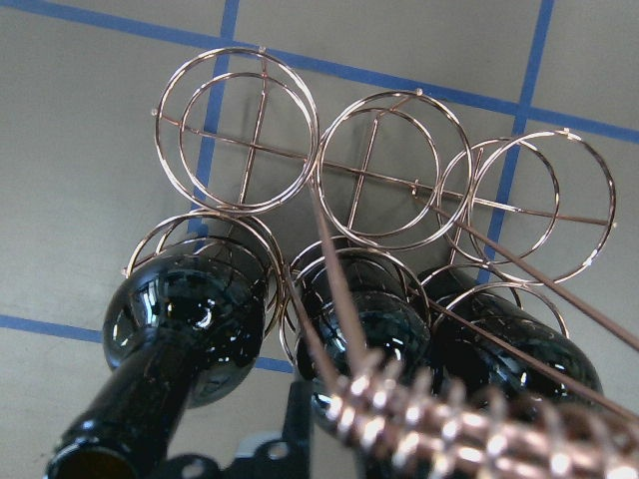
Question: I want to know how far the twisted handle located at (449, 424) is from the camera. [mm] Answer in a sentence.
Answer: Along the camera's viewing axis, the twisted handle located at (449, 424) is 134 millimetres out.

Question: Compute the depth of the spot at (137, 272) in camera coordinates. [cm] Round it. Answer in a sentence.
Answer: The depth of the spot at (137, 272) is 21 centimetres.

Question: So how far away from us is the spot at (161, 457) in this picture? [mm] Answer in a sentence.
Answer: From the viewpoint of this photo, the spot at (161, 457) is 122 millimetres away.

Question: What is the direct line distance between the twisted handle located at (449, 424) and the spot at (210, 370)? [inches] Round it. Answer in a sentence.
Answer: A string stretched from the twisted handle located at (449, 424) to the spot at (210, 370) would measure 4 inches.

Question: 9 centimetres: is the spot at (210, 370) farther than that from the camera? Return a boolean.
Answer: true

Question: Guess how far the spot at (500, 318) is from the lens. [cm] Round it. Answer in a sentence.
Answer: The range from the camera to the spot at (500, 318) is 25 centimetres.

